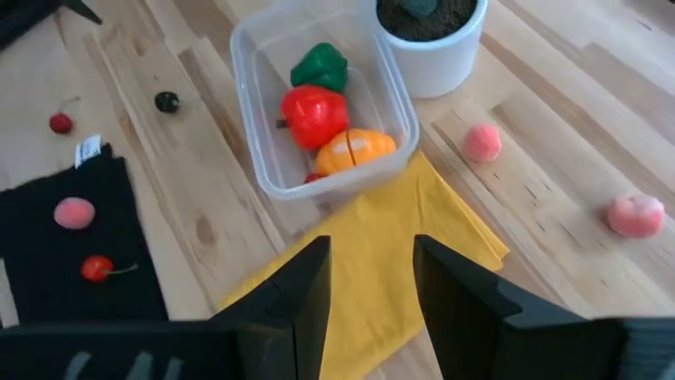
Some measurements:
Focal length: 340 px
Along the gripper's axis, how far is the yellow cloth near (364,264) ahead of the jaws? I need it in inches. Roughly 6 in.
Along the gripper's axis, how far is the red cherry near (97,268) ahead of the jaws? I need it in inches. Roughly 8 in.
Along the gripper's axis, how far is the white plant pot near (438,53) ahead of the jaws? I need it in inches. Roughly 8 in.
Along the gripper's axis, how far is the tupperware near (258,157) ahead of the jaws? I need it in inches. Roughly 6 in.
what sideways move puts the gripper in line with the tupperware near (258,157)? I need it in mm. For the tupperware near (258,157): 75 mm to the left.
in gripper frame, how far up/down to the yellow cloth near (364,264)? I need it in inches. The up/down offset of the yellow cloth near (364,264) from the tool axis, in the end effector's frame, is 4 in down.
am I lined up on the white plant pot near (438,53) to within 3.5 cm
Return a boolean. false
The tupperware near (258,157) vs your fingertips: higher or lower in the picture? The tupperware near (258,157) is higher in the picture.
